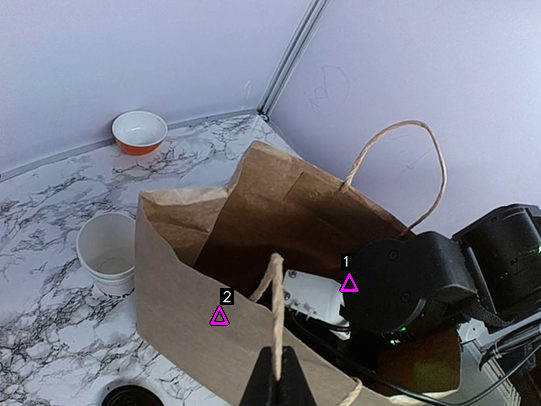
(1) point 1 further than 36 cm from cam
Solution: no
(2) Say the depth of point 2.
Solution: Approximately 17.8 cm.
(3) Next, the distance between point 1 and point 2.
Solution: Roughly 8.8 cm.
